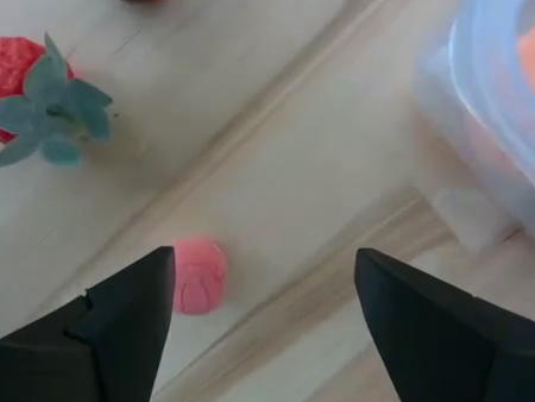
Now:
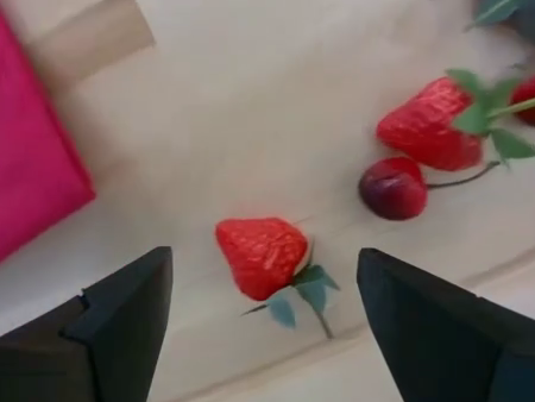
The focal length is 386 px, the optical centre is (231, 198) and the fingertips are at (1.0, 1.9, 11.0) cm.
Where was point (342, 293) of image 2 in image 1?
[126, 119]
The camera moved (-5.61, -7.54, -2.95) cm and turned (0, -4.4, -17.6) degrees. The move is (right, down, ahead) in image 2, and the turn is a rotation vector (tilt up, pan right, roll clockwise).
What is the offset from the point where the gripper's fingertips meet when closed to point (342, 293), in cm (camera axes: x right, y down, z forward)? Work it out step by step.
In image 1: (126, 119)
Lens distortion: small
Corrected for the turn = (126, 119) rotated by (0, 4.4, 17.6) degrees = (185, 97)
Disparity in y = 97 − 293 = -196 px
Pixels from centre = 97 − 198 = -101 px
Depth = (focal length × move down − pixels from centre × move ahead) / disparity = (386 × (-7.54) − (-101) × (-2.95)) / (-196) = (-2910.44 − 297.95) / (-196) = -3208.39 / (-196) = 16.4 cm
Right of the camera = (x − centre x) × depth / focal length = (342 − 231) × 16.4 / 386 = 4.7 cm
Down from the camera = (y − centre y) × depth / focal length = (293 − 198) × 16.4 / 386 = 4.0 cm
Offset = (right, down, depth) − fingertips = (4.7, 4.0, 16.4) − (1.0, 1.9, 11.0) = (3.7, 2.1, 5.4) cm
If I closed now, would that point be between the fingertips? no
